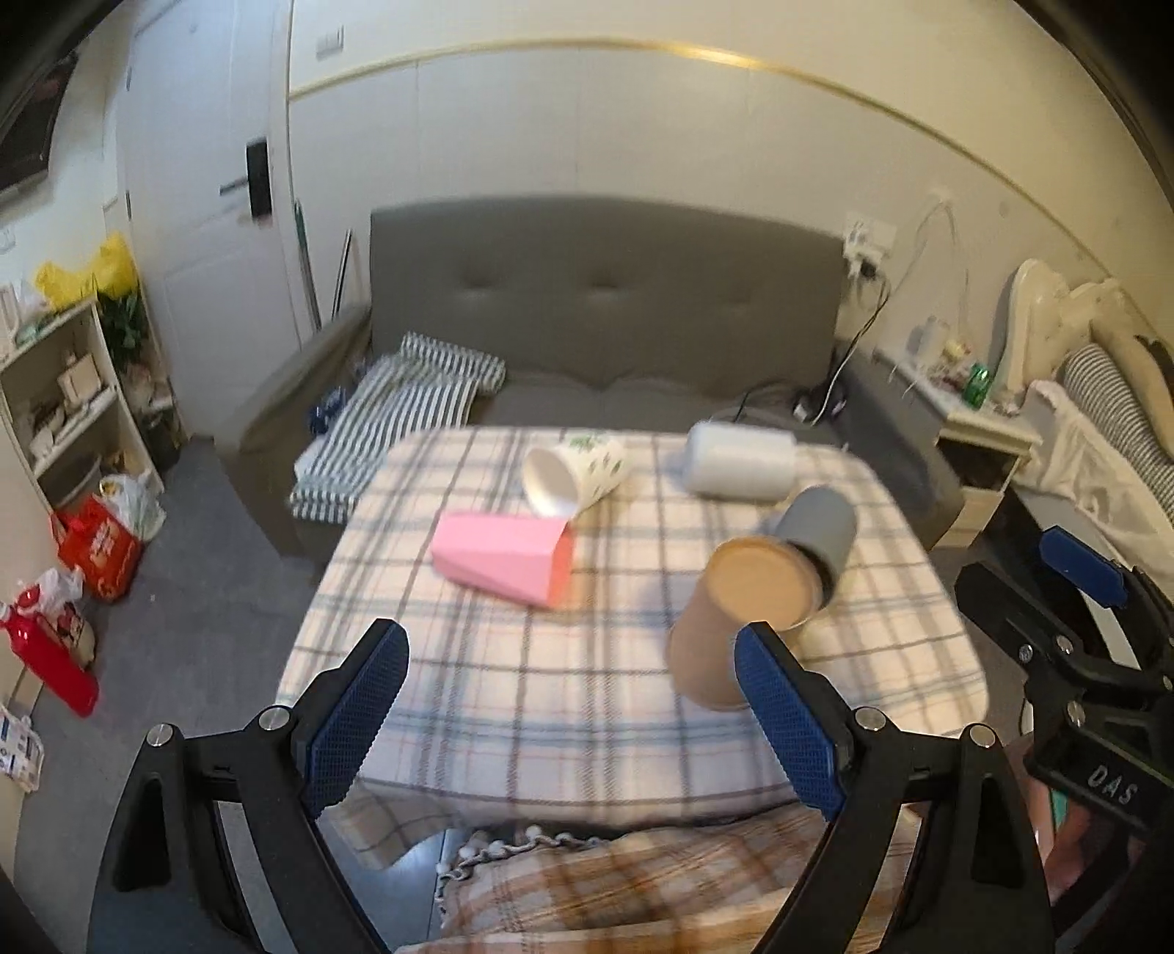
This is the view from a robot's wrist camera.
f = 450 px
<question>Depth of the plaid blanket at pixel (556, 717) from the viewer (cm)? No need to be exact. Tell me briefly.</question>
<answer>Somewhere near 27 cm.</answer>
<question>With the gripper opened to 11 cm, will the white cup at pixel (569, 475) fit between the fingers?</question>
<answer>yes</answer>
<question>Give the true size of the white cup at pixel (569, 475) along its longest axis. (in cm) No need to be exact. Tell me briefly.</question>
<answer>It comes to about 10 cm.</answer>
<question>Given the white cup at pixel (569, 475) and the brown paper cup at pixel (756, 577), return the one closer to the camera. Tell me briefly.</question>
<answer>The brown paper cup, I think.</answer>
